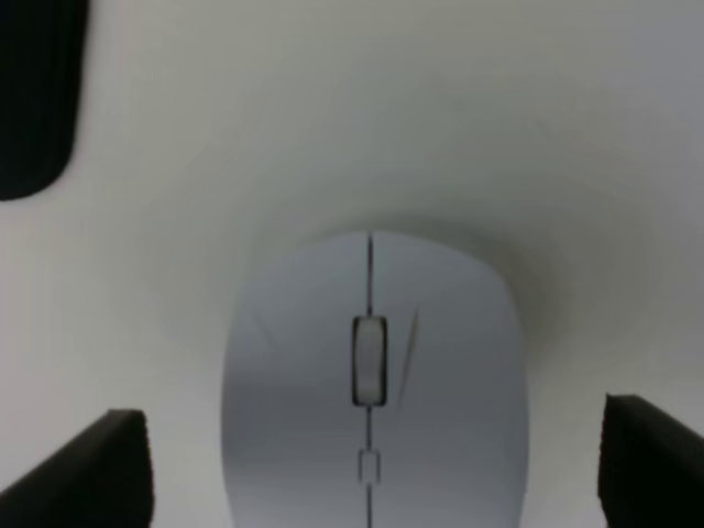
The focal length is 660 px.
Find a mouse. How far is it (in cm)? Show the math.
Position in the image: (375, 400)
Opposite edges: (224, 379), (525, 379)
Size in pixels = 525 - 224 = 301 px
Actual size ~ 6.0 cm
Depth = focal length * actual size / size in pixels = 660 * 6.0 / 301 = 13.2 cm
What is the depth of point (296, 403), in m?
0.130
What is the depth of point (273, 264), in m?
0.134
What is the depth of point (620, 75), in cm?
12.5
